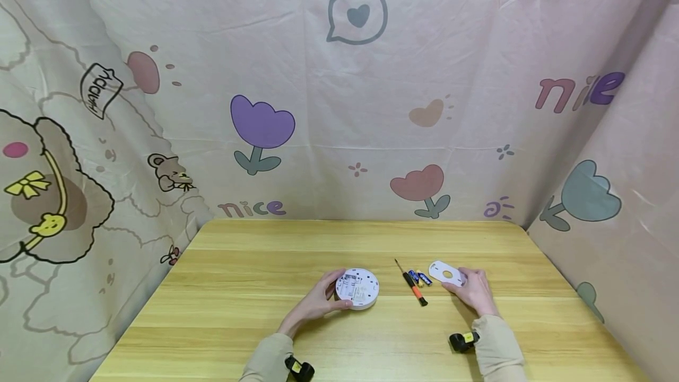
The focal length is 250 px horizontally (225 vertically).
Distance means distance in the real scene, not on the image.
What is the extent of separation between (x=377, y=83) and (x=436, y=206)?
445 millimetres

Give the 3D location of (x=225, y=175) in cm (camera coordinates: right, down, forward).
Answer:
(-32.5, -4.3, 66.5)

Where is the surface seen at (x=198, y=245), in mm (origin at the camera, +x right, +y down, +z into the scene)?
(-412, 174, 688)

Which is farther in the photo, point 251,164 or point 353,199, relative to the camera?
point 353,199

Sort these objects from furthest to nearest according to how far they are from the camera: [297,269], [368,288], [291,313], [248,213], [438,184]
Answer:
[248,213] → [438,184] → [297,269] → [368,288] → [291,313]

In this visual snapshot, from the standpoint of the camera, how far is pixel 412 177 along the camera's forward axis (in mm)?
676

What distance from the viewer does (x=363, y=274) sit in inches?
22.93

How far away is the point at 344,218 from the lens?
2.589 ft

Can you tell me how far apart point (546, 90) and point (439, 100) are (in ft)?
0.72

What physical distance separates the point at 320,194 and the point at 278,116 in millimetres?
265

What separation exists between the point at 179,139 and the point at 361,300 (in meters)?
0.58

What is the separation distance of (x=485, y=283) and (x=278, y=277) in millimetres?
477

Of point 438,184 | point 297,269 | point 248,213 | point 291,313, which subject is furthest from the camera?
point 248,213

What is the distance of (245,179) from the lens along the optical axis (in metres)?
0.67

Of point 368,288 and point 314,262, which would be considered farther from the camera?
point 314,262

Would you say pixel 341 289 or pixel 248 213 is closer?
pixel 341 289

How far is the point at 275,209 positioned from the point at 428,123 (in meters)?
0.51

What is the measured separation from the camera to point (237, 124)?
1.846ft

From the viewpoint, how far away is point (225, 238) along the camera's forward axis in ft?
2.35

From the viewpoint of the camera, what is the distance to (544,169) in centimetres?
64.1

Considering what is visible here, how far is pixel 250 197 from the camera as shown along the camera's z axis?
28.61 inches

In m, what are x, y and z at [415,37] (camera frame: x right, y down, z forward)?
(0.127, -0.310, 0.450)

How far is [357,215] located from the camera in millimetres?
780
